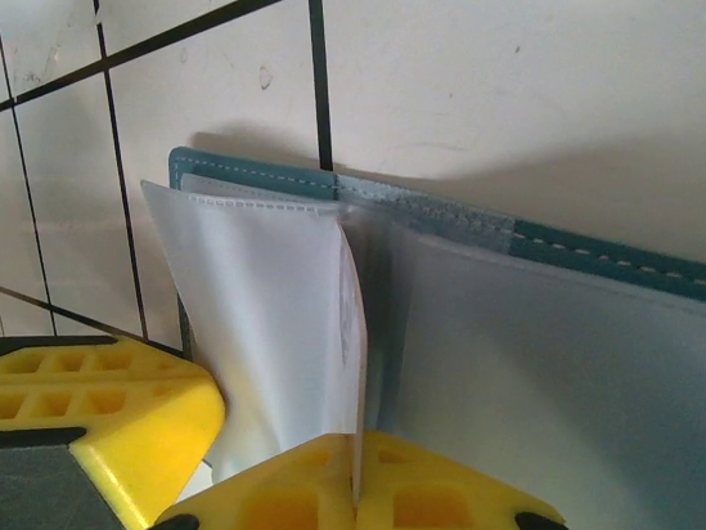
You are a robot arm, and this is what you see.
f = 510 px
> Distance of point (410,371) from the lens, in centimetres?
Looks like 10.4 centimetres.
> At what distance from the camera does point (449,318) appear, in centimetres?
That's 9.6 centimetres.
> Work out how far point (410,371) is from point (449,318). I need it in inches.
0.6 inches or so.
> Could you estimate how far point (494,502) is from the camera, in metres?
Around 0.065 metres.
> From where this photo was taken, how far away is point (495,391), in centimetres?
9.3 centimetres or so.
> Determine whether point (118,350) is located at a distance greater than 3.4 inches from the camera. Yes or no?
yes
